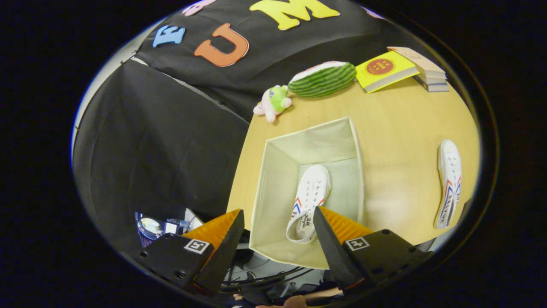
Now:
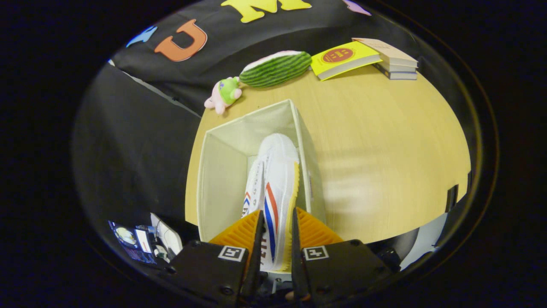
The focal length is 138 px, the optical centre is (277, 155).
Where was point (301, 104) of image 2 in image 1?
[351, 116]
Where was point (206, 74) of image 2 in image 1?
[253, 81]
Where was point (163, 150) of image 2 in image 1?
[207, 151]
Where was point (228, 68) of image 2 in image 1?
[274, 76]
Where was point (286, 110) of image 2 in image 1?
[345, 126]
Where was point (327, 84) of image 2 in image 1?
[374, 96]
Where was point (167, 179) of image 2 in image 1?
[209, 179]
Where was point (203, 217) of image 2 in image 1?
[257, 219]
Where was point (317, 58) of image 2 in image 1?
[361, 69]
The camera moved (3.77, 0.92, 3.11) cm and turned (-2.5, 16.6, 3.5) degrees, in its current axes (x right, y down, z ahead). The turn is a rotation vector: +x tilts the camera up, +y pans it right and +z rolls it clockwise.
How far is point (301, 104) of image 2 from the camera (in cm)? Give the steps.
Match in image 1: (351, 116)
Lens distortion: too large to triangulate
Depth by eye ≈ 40.7 cm
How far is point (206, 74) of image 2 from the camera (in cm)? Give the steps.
Match in image 1: (253, 81)
Lens distortion: too large to triangulate
Depth by eye ≈ 55.6 cm
